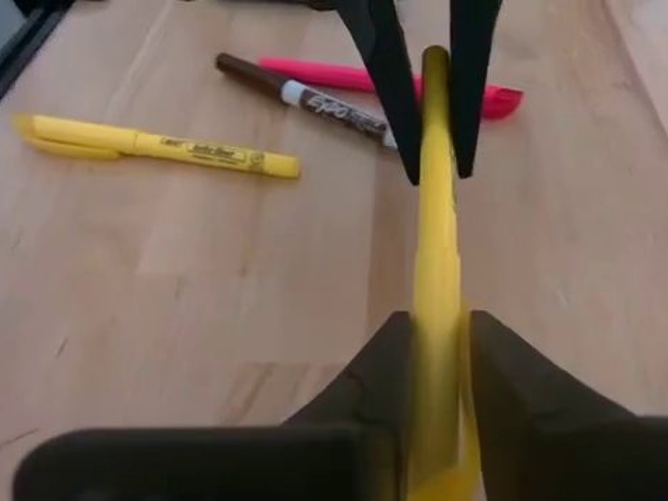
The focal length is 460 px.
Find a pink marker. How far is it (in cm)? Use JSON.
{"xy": [336, 76], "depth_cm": 22.9}
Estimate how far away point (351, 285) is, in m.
0.17
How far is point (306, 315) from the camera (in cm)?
16.5
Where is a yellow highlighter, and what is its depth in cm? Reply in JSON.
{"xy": [65, 138], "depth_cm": 20.3}
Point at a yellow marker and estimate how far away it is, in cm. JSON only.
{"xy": [442, 475], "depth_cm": 7.9}
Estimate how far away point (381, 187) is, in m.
0.20
